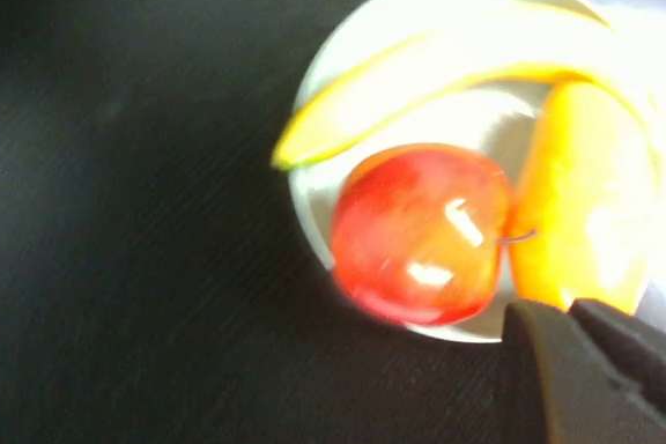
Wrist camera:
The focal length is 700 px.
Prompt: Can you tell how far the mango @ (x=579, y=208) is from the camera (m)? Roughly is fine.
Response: about 0.30 m

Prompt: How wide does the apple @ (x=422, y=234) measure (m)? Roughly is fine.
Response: about 0.07 m

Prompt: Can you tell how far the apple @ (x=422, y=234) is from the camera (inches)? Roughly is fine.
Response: about 11 in

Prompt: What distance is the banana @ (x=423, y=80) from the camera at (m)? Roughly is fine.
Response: about 0.35 m

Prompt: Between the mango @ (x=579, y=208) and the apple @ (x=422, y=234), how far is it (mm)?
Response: about 75 mm

